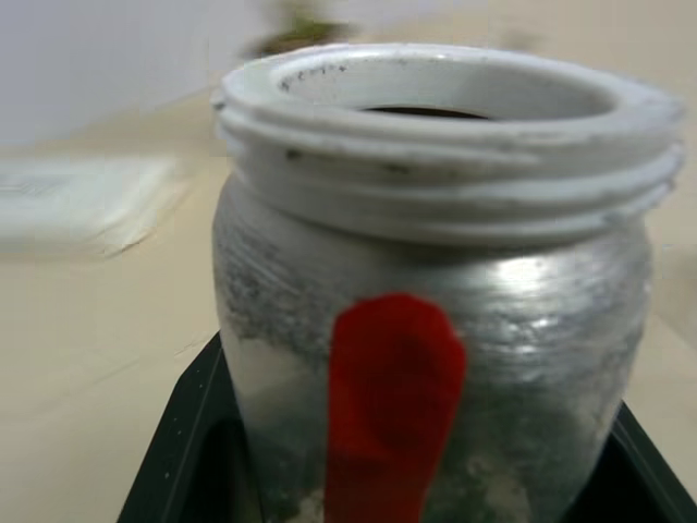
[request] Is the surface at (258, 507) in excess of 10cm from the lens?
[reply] nope
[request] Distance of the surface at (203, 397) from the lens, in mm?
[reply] 63mm
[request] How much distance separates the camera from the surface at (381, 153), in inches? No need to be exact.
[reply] 3in
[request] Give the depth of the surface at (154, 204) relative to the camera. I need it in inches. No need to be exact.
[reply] 13in
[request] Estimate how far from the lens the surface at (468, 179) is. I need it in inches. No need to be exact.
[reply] 4in
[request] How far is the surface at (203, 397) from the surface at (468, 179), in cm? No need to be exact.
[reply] 7cm
